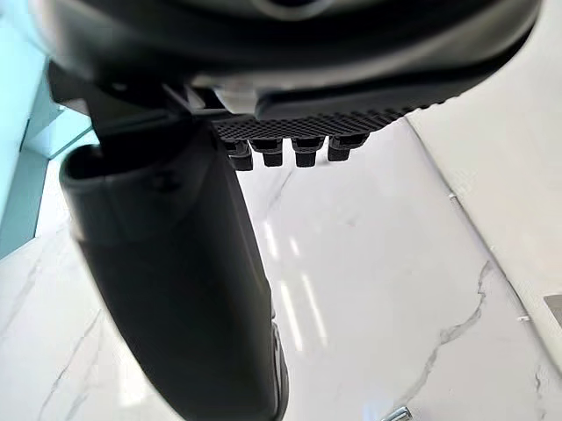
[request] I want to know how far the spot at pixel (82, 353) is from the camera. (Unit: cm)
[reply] 73.9
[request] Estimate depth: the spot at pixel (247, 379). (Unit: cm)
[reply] 6.9
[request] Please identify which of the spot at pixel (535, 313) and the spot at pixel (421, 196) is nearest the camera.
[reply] spot at pixel (535, 313)
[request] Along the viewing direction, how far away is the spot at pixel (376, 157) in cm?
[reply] 57.9
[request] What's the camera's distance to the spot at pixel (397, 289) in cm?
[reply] 47.4
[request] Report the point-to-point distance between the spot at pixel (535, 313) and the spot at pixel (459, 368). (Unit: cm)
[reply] 13.4
